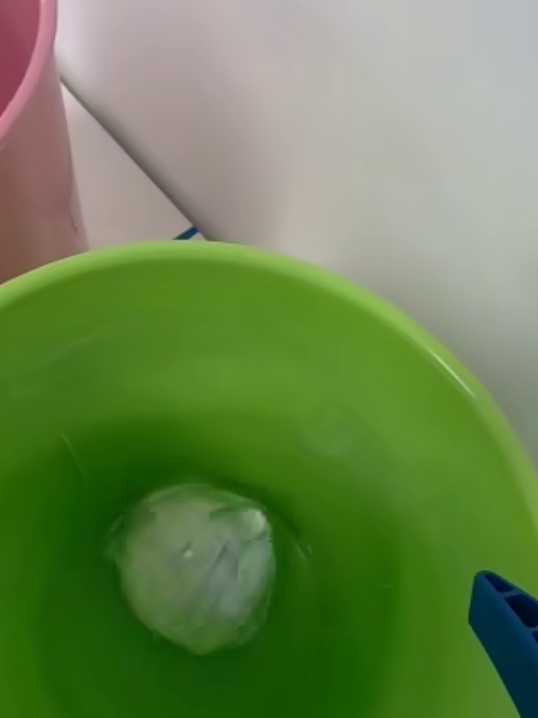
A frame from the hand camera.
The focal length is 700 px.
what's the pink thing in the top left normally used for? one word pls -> Holding
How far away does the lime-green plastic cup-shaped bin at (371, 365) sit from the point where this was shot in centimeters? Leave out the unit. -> 19.0
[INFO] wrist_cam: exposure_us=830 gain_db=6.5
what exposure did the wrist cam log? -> The logged exposure is 830 µs.
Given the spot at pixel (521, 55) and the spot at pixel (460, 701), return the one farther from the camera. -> spot at pixel (521, 55)
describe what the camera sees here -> A look down into a lime-green round container with a crumpled, whitish, translucent lump at the bottom, with part of a pink container at the top left, a pale surface behind and a blue piece at the right edge.
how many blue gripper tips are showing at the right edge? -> There is one blue tip at the right edge.
